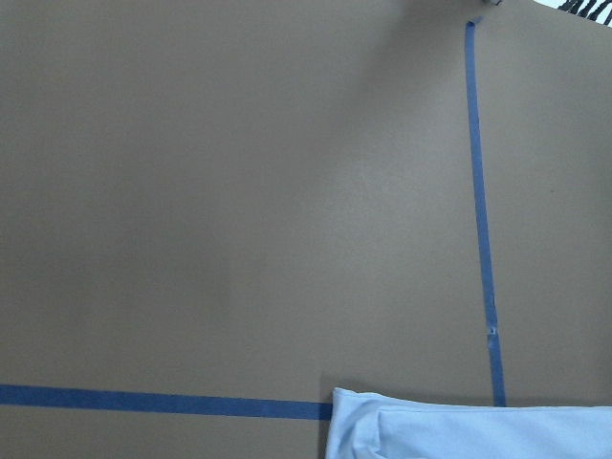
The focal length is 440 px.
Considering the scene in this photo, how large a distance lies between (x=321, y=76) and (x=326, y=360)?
218 millimetres

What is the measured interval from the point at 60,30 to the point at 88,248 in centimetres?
15.8

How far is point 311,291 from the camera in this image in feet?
0.98

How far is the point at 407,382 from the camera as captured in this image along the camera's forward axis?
0.976 ft

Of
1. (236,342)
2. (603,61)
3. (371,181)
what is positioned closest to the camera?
(236,342)

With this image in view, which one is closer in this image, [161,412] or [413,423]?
[161,412]

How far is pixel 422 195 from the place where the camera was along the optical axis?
347 millimetres

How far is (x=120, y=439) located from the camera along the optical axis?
0.800ft

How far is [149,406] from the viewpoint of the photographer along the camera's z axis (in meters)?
0.25

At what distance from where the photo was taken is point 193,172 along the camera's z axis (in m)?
0.30

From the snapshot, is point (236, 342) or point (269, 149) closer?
point (236, 342)

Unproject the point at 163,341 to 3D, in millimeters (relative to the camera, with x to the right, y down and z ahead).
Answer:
(-86, 66, 266)

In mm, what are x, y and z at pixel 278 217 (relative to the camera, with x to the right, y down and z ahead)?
(-19, -10, 310)

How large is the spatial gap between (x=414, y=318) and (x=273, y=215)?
0.403ft

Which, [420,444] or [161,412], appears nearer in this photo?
[161,412]

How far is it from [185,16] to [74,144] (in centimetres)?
13.2

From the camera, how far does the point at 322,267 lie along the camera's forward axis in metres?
0.31

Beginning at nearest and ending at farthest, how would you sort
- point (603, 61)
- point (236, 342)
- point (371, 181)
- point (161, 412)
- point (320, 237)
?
point (161, 412) → point (236, 342) → point (320, 237) → point (371, 181) → point (603, 61)

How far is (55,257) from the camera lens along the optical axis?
264mm

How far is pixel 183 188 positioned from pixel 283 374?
0.14m

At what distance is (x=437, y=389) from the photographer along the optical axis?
0.30 metres

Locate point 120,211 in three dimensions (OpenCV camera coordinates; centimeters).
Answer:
(-11.8, -1.3, 28.2)
